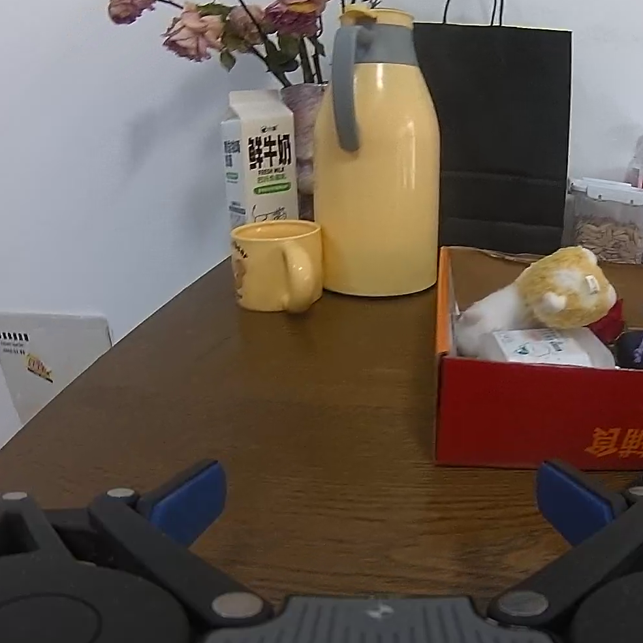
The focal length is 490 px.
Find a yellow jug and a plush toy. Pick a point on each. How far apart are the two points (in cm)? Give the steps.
Yellow jug: at (376, 161), depth ≈ 46.4 cm
Plush toy: at (564, 291), depth ≈ 30.0 cm
Difference across the image ≈ 19.3 cm
Depth difference = 46.4 - 30.0 = 16.4 cm
Distance = sqrt(difference across the image^2 + depth difference^2) = sqrt(19.3^2 + 16.4^2) = 25.3 cm
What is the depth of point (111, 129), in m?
0.72
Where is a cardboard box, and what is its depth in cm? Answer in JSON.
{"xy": [499, 414], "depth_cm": 25.1}
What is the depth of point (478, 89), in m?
0.55
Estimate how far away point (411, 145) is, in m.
0.47
